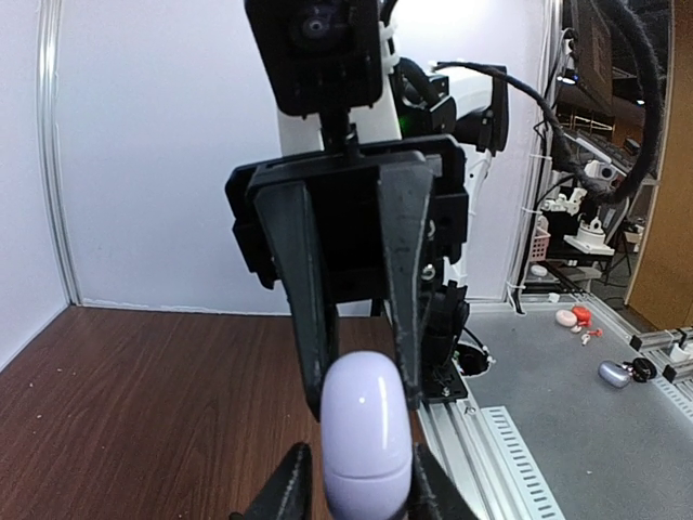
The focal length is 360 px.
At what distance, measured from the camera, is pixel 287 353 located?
1.885 feet

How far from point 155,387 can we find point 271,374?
0.586ft

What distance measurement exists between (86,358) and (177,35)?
0.599 meters

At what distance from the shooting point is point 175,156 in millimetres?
609

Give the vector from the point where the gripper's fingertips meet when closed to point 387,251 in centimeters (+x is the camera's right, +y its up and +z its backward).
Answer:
(0.8, 5.9, -1.9)

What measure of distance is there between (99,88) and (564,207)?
138.4cm

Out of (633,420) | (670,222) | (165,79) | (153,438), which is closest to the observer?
(153,438)

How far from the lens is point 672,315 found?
1.911 meters

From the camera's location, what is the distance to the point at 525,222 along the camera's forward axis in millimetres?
701

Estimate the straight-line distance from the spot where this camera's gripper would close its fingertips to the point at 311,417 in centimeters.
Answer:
38.5

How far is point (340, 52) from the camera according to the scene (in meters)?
0.097

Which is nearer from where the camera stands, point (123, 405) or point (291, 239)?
point (291, 239)

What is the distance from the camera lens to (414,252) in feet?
0.366

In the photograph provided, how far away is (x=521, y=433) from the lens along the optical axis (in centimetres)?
41.7

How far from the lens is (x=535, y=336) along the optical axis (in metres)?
0.643

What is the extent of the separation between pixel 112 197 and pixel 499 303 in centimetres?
86.0

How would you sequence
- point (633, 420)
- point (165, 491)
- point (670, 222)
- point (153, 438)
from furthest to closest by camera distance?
1. point (670, 222)
2. point (633, 420)
3. point (153, 438)
4. point (165, 491)

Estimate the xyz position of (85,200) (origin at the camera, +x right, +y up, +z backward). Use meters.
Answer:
(-0.573, 0.149, -0.616)

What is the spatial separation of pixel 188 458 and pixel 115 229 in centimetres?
52.1

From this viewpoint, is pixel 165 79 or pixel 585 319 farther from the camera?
pixel 585 319

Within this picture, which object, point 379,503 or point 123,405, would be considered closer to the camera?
point 379,503

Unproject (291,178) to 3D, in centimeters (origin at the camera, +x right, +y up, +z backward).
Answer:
(-2.4, 3.5, -13.4)

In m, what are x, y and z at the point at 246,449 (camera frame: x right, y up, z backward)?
(-0.131, -0.211, -0.386)

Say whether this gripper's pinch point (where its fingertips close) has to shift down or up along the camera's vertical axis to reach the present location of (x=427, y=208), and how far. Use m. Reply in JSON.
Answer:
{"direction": "up", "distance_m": 0.074}

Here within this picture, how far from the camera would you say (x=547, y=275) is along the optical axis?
947 mm

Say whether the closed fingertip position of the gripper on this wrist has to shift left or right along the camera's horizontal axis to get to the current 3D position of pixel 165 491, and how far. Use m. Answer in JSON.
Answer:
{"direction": "left", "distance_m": 0.208}

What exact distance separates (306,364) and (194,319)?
2.055 ft
